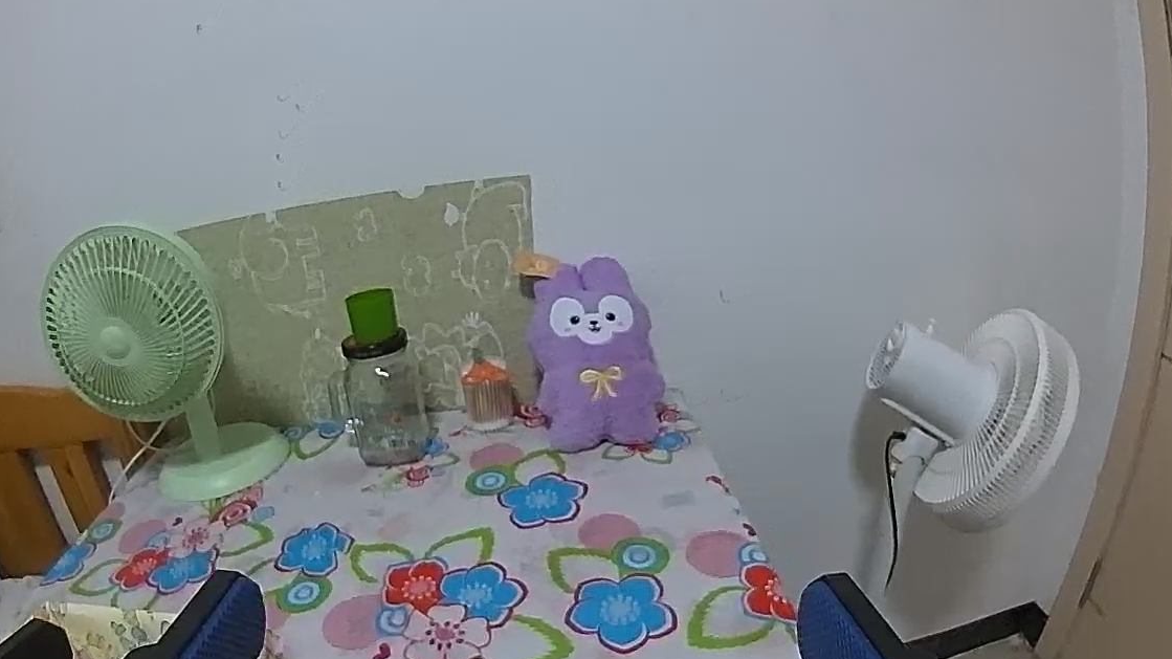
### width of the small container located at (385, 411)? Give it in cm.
About 8.3 centimeters

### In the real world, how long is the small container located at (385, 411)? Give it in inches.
About 7.6 inches

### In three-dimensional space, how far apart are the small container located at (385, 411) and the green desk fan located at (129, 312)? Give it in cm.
About 29.4 centimeters

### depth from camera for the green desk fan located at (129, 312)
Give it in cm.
About 54.2 centimeters

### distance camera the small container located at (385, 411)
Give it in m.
About 0.686 meters

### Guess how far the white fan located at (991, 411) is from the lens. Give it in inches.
About 24.6 inches

